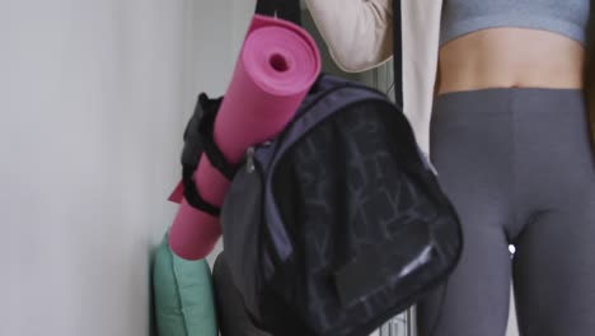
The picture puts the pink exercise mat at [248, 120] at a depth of 1.8 m.
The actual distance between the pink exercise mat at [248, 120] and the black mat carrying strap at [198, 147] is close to 0.2 m.
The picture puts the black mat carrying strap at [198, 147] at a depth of 2.0 m.
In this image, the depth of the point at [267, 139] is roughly 1.8 m.
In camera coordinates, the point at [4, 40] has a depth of 1.8 m.
